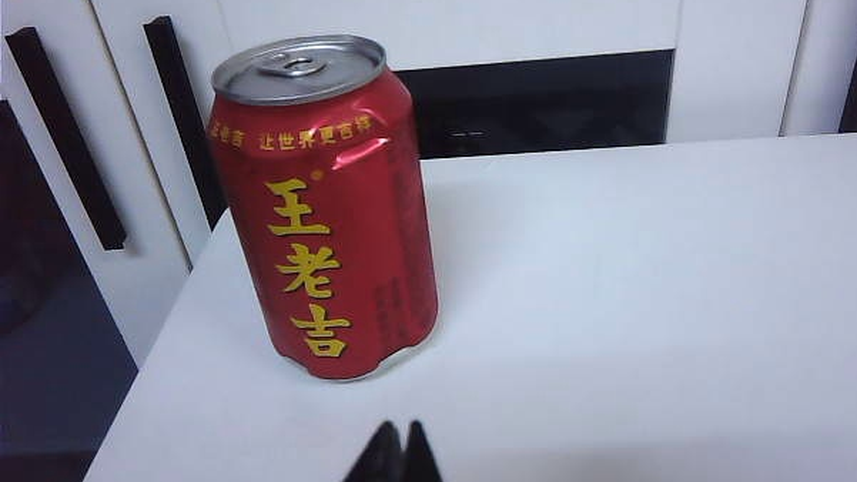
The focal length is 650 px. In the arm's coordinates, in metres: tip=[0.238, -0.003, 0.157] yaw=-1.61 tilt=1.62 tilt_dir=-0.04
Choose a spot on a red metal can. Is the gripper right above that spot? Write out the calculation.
Red metal can: pixel (325, 207)
Spot straight below the gripper: below the picture
Offset right in the picture ≈ -0.035 m
Offset up in the picture ≈ 0.102 m
Picture right, in the arm's axes = (cos(yaw), sin(yaw)) = (cos(-1.61), sin(-1.61)) = (-0.039, -0.999)
Picture up, in the arm's axes = (-sin(yaw), cos(yaw)) = (0.999, -0.039)
Move = offset right × picture right + offset up × picture up = -0.035 × (-0.039, -0.999) + 0.102 × (0.999, -0.039) = (0.103, 0.031) m
Target = tip + move = (0.238, -0.003) + (0.103, 0.031) = (0.341, 0.028) m
Distance to move = √(0.103² + 0.031²) = 0.108 m
Lined up (within 0.02 m)? 0.108 ≥ 0.02, so no
